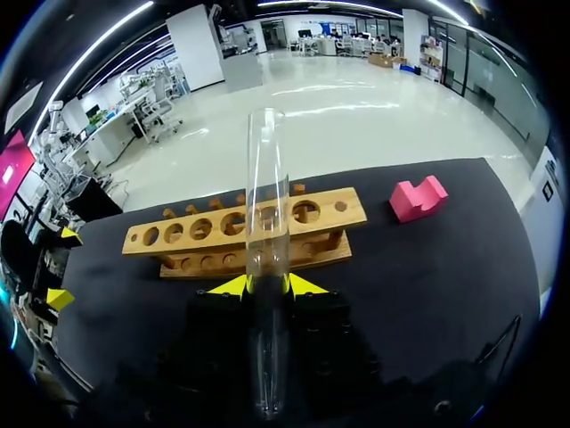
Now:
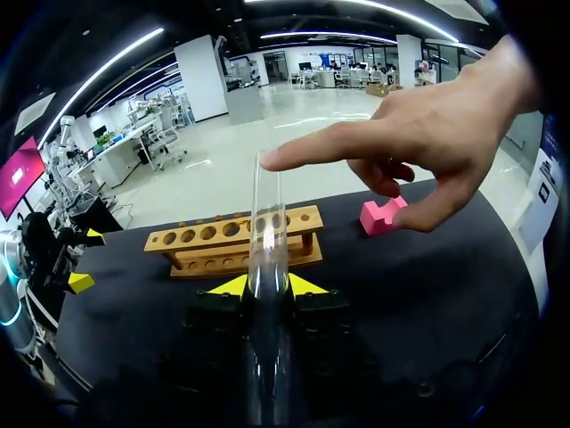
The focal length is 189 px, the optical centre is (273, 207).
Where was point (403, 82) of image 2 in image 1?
[407, 55]
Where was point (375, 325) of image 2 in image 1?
[407, 334]
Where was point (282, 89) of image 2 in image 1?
[281, 56]
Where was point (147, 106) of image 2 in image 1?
[139, 79]
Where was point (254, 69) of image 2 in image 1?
[251, 36]
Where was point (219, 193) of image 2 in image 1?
[217, 162]
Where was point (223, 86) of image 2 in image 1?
[219, 54]
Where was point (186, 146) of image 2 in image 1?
[181, 116]
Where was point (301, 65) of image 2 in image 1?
[300, 32]
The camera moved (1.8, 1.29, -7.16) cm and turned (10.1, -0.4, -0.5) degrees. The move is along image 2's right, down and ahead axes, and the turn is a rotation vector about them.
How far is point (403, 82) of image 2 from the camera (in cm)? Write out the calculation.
Same point in image 1: (407, 55)
Lens distortion: too large to triangulate
Depth by eye ≈ 375.4 cm
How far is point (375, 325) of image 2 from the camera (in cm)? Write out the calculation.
Same point in image 1: (407, 334)
Lens distortion: too large to triangulate
Depth by eye ≈ 17.1 cm
